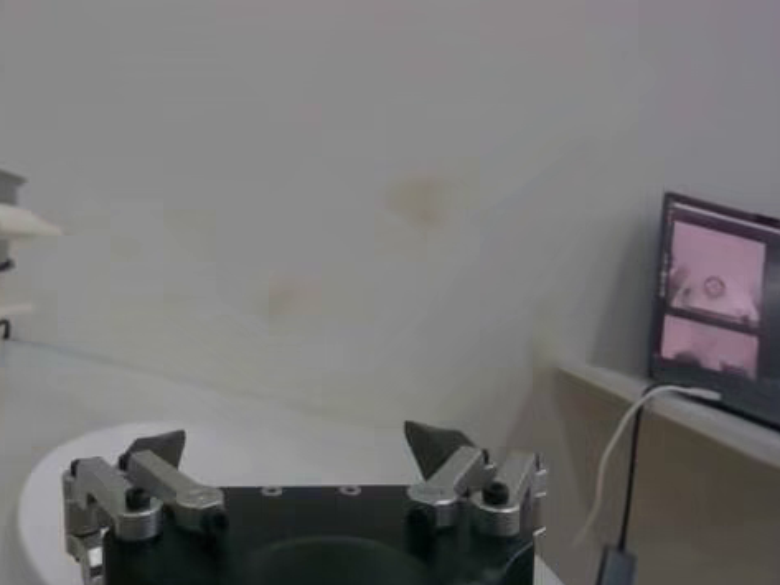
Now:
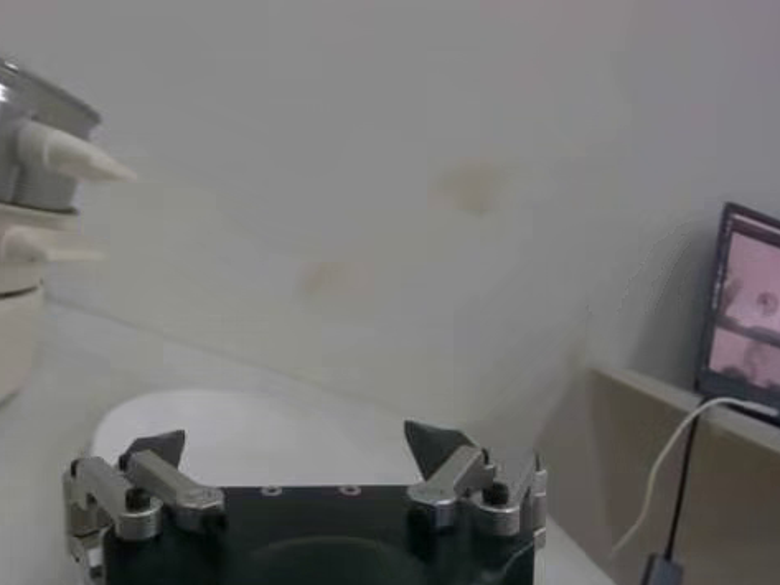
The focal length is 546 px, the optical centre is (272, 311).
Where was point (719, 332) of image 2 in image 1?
[669, 319]
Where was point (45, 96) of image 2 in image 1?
out of view
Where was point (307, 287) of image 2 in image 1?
[266, 311]
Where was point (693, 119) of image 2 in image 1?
[623, 118]
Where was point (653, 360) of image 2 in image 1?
[610, 353]
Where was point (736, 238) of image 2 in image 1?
[678, 226]
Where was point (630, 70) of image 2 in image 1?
[557, 77]
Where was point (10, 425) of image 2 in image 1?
out of view
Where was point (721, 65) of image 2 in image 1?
[643, 65]
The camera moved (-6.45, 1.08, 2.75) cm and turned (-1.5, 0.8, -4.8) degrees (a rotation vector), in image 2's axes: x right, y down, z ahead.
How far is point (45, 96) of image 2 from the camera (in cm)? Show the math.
Same point in image 1: out of view, so can't triangulate
Depth by eye ≈ 31.6 cm
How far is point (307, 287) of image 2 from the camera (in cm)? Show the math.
Same point in image 1: (266, 311)
Lens distortion: small
Without the rotation = (266, 311) rotated by (1.5, -0.8, 4.8) degrees = (259, 296)
Disparity in x = 259 - 307 = -48 px
Pixels from centre = 259 - 272 = -13 px
Depth = (focal length * move right - pixels from centre * move ahead) / disparity = (546 * (-6.45) - (-13) * 2.75) / (-48) = (-3521.7 - (-35.75)) / (-48) = -3485.95 / (-48) = 72.6 cm
